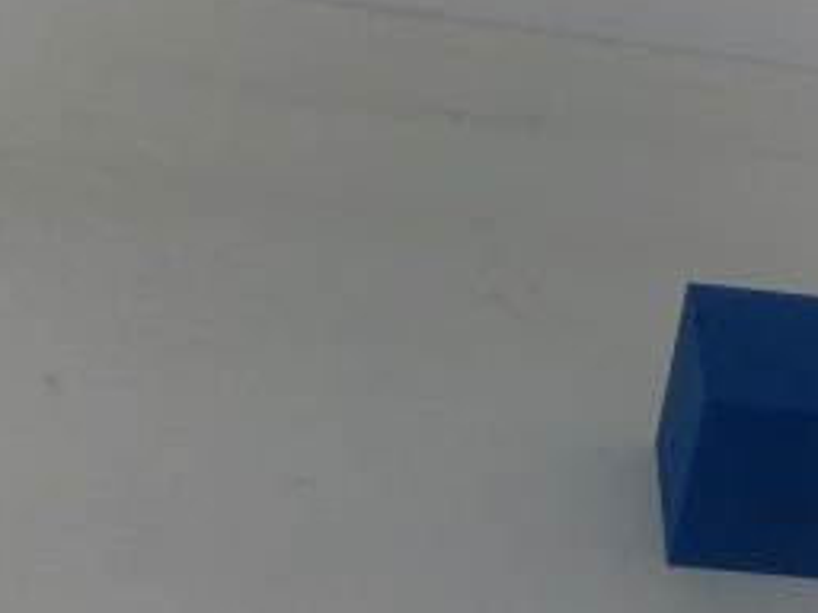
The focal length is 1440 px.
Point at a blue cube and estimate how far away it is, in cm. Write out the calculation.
Position in the image: (790, 429)
Edge pixels: (776, 572), (803, 296)
Size in pixels = sqrt((803 - 776)**2 + (572 - 296)**2) = 277 px
True size ~ 7.0 cm
Depth = focal length * true size / size in pixels = 1440 * 7.0 / 277 = 36.4 cm
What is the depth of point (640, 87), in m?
0.596
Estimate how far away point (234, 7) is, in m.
0.602
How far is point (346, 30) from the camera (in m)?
0.601
